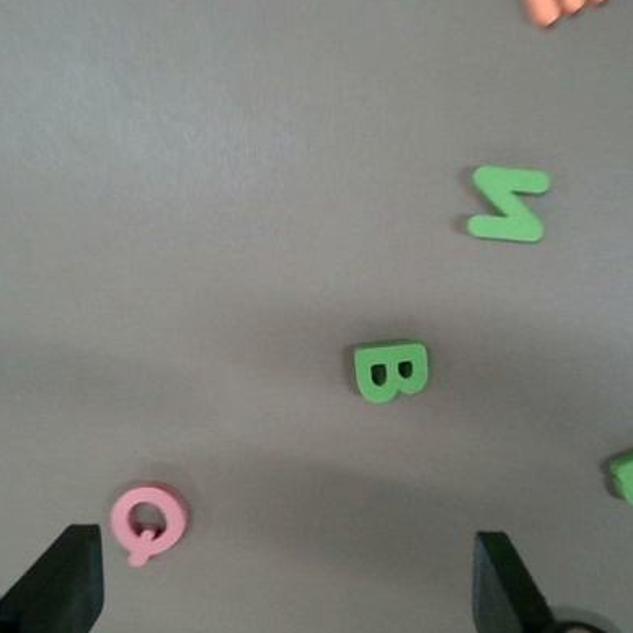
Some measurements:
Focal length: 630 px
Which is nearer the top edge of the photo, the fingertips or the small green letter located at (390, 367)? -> The small green letter located at (390, 367)
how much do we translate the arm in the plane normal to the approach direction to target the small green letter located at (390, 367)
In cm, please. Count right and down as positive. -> (3.7, -3.2)
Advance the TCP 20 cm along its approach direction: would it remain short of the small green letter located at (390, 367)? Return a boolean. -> False
